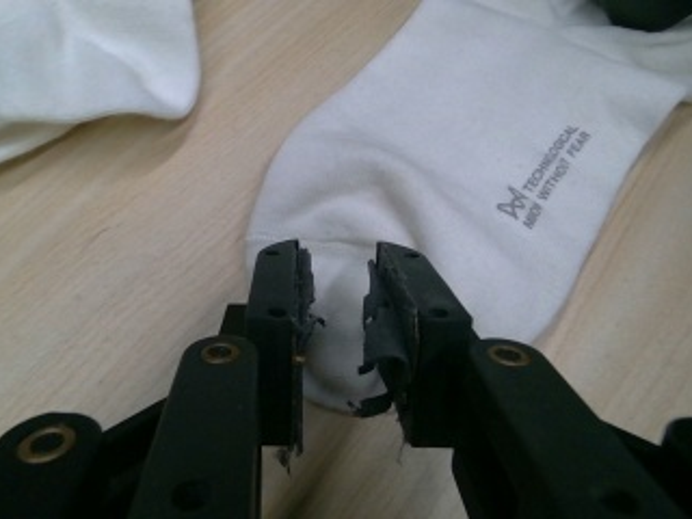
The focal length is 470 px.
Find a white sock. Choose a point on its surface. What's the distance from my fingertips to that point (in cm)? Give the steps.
Where the fingertips would meet: pixel (338, 290), depth ≈ 11.4 cm
White sock: pixel (461, 156), depth ≈ 12.9 cm
Forward = object depth - fingertip depth = 12.9 - 11.4 = 1.5 cm
Right of the fingertips ≈ 3.5 cm
Down from the fingertips ≈ -3.6 cm
Total distance = sqrt(forward^2 + right^2 + down^2) = sqrt(1.5^2 + 3.5^2 + (-3.6)^2) = 5.2 cm
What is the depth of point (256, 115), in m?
0.14
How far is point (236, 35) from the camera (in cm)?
15.0
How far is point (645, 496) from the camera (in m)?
0.04
